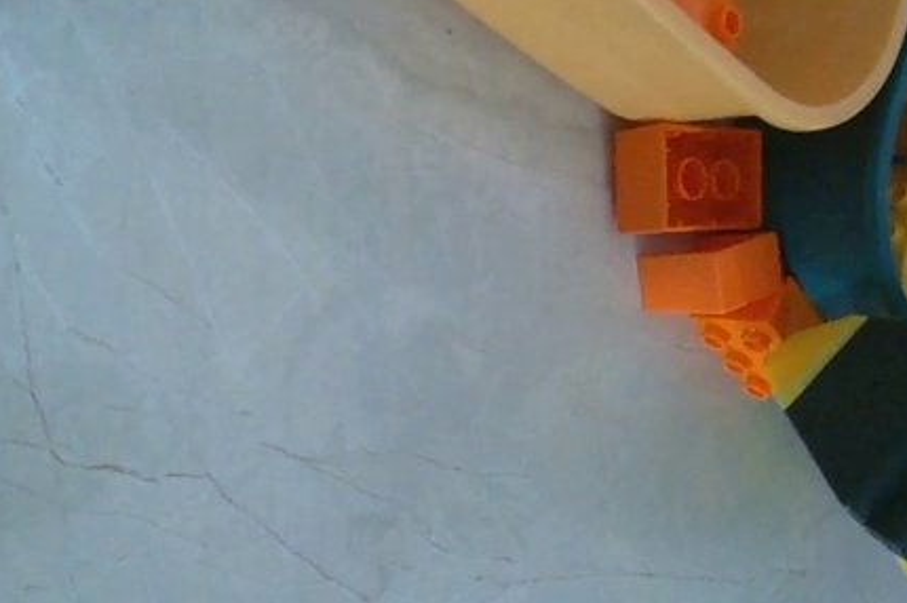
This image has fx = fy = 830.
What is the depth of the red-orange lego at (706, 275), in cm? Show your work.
Real span ~ 4.3 cm
Endpoints: (640, 281), (778, 270)
Apparent span = sqrt((778 - 640)**2 + (281 - 270)**2) = 138 px
Distance = focal length * real span / apparent span = 830 * 4.3 / 138 = 25.9 cm
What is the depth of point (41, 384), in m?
0.178
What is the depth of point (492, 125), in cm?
23.7
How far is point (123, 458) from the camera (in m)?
0.189
